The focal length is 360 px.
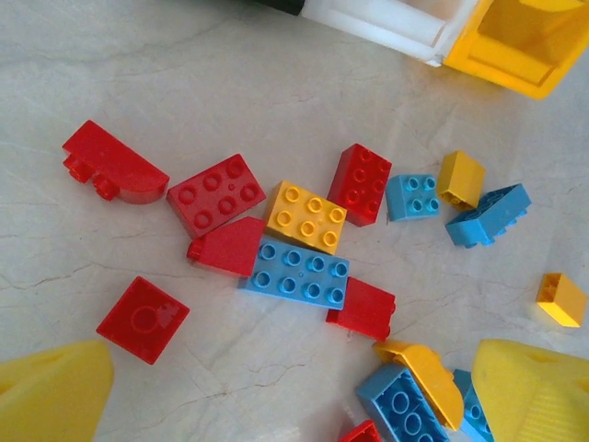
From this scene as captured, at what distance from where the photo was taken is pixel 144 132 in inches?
8.44

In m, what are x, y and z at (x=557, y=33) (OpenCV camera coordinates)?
(0.232, -0.163, 0.310)

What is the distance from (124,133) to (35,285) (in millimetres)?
94

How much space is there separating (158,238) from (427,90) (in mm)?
251

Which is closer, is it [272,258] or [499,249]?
[272,258]

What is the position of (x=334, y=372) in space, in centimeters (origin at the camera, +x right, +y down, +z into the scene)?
(2.9, 9.7, 23.4)

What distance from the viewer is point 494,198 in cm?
28.8

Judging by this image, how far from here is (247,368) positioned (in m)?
0.213

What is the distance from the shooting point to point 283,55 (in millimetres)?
261

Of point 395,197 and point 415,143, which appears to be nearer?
point 395,197

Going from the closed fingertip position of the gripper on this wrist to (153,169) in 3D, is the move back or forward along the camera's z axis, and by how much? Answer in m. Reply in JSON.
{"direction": "forward", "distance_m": 0.089}

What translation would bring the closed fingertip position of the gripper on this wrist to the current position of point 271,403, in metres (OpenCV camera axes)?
(-0.011, 0.073, 0.122)

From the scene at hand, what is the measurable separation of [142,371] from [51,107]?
15.3cm

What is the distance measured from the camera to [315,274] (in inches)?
8.68

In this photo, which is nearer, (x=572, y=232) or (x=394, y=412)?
(x=394, y=412)

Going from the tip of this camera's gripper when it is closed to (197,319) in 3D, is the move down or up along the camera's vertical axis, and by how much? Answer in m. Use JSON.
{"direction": "down", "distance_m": 0.021}

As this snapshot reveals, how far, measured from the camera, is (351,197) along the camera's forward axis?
239 millimetres

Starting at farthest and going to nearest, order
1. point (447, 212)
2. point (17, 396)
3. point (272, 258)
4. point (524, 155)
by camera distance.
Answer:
point (524, 155), point (447, 212), point (272, 258), point (17, 396)

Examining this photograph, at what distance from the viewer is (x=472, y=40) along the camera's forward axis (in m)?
0.274

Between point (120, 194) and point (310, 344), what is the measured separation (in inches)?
5.70

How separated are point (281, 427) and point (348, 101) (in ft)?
0.750

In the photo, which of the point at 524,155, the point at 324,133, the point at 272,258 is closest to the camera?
the point at 272,258

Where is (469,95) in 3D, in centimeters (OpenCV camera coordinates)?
(16.6, -11.7, 32.9)

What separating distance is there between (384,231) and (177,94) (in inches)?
6.71

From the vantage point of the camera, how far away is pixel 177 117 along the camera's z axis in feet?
0.734

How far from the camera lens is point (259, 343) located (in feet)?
0.717

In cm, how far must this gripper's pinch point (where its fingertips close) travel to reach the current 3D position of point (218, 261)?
10.3
